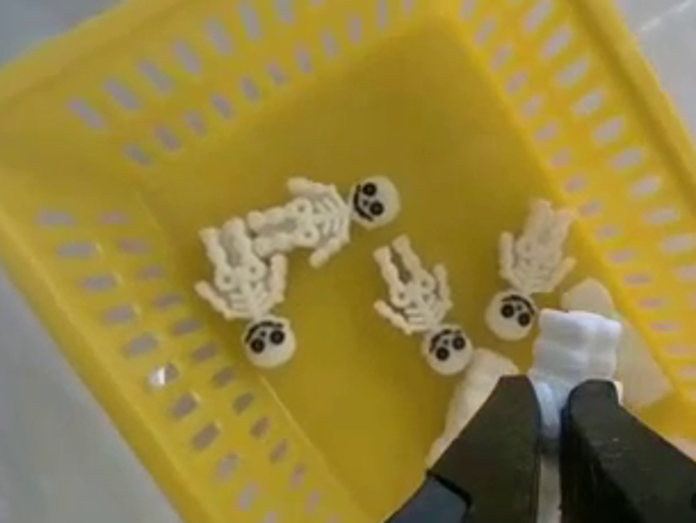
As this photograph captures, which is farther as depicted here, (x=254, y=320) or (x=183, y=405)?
(x=254, y=320)

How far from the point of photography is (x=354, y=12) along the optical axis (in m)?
0.17

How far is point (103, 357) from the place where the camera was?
135mm

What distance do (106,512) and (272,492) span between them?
5.3cm

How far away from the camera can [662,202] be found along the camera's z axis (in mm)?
146

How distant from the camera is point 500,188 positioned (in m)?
0.18

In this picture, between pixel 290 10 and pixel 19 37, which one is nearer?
pixel 290 10

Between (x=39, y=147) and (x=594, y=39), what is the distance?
0.342 ft

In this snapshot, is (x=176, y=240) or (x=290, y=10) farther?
(x=176, y=240)

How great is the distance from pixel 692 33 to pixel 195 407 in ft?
0.52

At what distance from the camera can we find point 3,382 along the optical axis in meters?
0.19

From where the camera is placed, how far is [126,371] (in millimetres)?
138

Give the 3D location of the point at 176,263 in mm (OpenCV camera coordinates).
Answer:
(-38, 1, 182)

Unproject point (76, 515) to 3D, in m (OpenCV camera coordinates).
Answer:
(-0.063, 0.061, 0.188)

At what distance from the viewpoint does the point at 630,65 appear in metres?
0.14

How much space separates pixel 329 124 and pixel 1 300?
8.7 cm

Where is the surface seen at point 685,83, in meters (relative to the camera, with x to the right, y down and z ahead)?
(0.091, -0.049, 0.191)

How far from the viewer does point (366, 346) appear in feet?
0.60

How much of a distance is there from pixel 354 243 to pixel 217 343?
3.9 cm

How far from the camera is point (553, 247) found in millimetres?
178

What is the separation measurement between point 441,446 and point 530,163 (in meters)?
0.07

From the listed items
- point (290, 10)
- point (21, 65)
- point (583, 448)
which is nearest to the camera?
point (583, 448)

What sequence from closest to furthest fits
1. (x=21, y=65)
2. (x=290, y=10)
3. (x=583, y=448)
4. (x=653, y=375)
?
(x=583, y=448) → (x=21, y=65) → (x=290, y=10) → (x=653, y=375)
